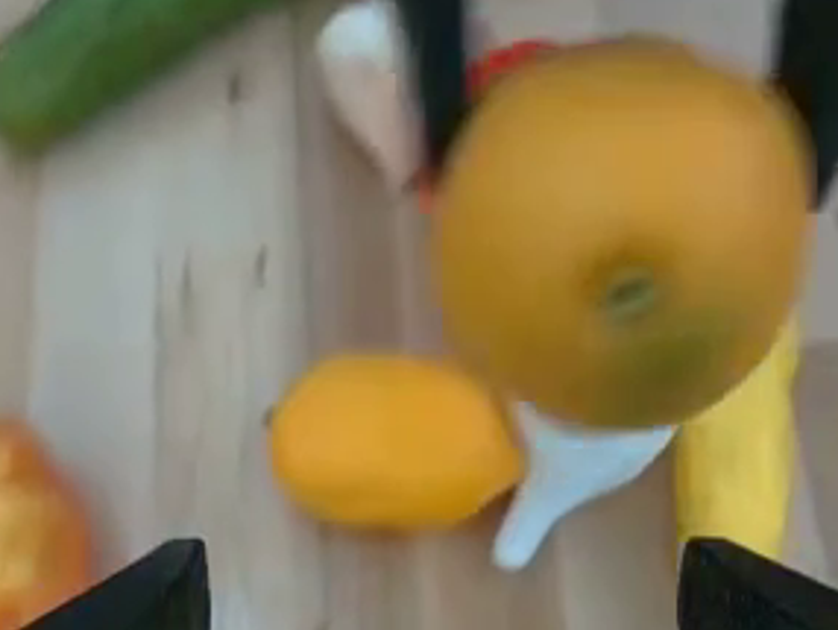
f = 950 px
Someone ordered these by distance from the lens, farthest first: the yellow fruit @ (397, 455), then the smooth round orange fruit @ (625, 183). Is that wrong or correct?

correct

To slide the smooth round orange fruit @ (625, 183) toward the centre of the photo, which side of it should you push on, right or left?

right

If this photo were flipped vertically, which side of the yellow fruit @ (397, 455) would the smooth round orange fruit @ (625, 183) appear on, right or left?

right

